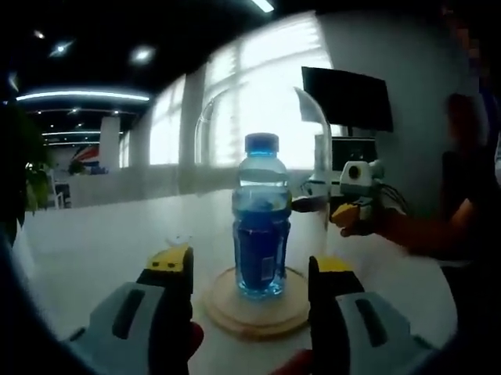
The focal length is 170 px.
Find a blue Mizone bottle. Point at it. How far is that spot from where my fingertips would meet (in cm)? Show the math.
Where the fingertips would meet: pixel (251, 246), depth ≈ 12.4 cm
Blue Mizone bottle: pixel (261, 199), depth ≈ 16.5 cm
Forward = object depth - fingertip depth = 16.5 - 12.4 = 4.1 cm
Right of the fingertips ≈ 0.9 cm
Down from the fingertips ≈ -3.4 cm
Total distance = sqrt(forward^2 + right^2 + down^2) = sqrt(4.1^2 + 0.9^2 + (-3.4)^2) = 5.4 cm
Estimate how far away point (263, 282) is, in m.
0.172
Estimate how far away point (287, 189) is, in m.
0.176
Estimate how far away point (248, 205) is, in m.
0.168
